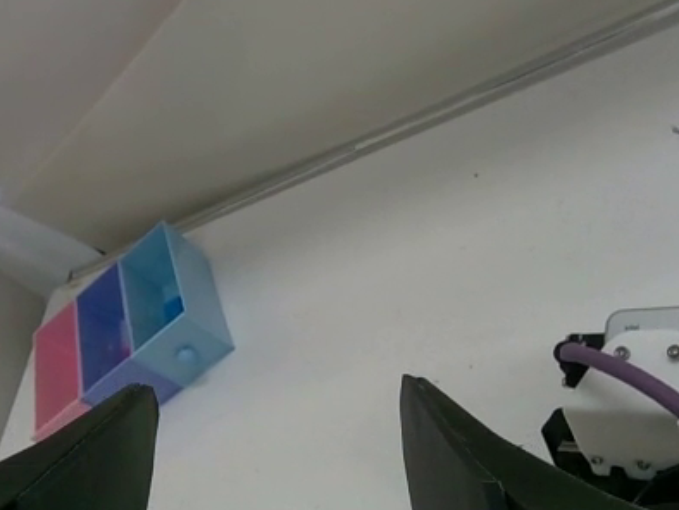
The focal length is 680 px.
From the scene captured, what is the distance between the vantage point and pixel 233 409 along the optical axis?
0.637 meters

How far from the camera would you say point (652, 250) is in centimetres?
49.1

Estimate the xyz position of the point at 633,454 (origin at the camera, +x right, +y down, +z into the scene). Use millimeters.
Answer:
(117, 79, 271)

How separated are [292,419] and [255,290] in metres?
0.174

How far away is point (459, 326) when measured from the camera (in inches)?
21.51

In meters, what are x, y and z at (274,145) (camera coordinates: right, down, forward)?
(-0.076, -0.126, 0.798)

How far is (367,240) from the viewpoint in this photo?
66.1 cm

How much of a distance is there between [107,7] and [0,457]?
567 mm

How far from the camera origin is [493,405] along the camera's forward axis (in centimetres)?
49.0

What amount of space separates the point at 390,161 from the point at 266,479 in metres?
0.340

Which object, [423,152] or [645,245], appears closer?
[645,245]

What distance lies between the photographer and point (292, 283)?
691mm

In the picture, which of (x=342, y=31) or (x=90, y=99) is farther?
(x=90, y=99)

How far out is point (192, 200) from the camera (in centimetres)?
90.0

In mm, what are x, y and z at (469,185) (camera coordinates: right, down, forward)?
(116, -62, 626)

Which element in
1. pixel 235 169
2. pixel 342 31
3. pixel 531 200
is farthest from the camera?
pixel 235 169

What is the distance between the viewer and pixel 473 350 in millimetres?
526

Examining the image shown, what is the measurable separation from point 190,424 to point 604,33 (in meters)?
0.533

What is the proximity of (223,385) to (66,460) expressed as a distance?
1.917 ft

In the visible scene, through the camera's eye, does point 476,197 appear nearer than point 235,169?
Yes

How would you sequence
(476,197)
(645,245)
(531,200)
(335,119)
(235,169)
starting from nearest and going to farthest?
(645,245), (531,200), (476,197), (335,119), (235,169)

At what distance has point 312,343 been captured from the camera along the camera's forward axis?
0.628 metres

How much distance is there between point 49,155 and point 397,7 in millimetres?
481
